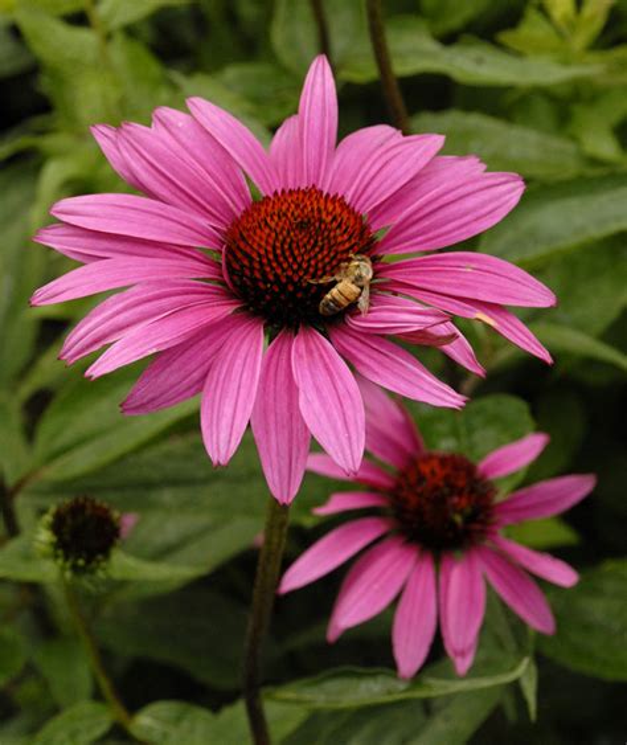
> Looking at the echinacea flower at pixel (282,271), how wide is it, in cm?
9.9 cm
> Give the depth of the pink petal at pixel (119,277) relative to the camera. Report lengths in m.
0.362 m
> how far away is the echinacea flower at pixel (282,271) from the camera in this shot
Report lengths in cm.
37.9 cm
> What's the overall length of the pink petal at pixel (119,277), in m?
0.039 m
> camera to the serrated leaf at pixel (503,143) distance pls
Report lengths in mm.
522 mm
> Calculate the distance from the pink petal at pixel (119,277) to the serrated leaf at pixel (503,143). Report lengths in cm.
19.6 cm
